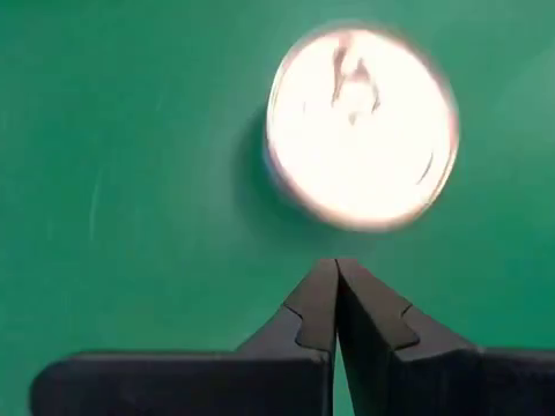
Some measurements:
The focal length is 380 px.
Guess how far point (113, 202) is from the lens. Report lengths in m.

about 0.168 m

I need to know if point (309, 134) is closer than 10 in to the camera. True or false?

true

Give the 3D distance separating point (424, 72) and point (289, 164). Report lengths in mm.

about 75 mm

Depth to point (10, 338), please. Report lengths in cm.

about 15.7 cm

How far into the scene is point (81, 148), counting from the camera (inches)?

about 6.6 in

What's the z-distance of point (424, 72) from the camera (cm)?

about 15.6 cm

